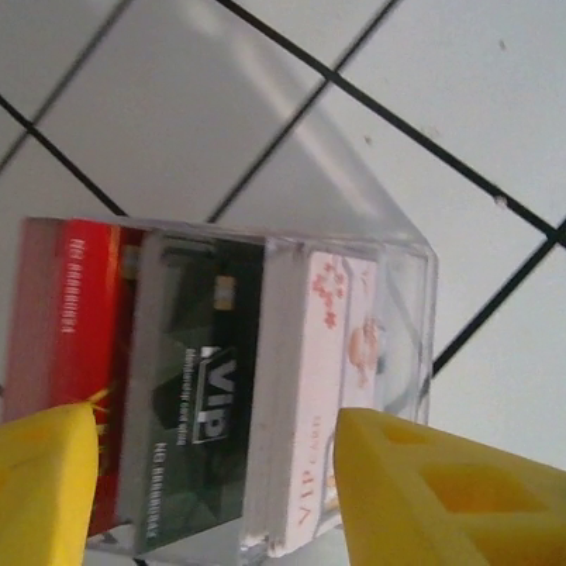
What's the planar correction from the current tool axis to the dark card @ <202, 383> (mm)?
Left 3 mm, then down 48 mm.
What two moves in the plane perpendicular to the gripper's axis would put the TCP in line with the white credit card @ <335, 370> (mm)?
Right 38 mm, then down 40 mm.
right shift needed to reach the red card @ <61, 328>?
No.
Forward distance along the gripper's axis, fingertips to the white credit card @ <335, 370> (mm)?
Approx. 63 mm.
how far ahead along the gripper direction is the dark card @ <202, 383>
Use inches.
Approx. 2.6 in.
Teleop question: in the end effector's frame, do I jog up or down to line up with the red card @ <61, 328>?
Down.
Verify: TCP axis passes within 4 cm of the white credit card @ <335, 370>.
No.
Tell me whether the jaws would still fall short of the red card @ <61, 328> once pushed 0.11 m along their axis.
No.
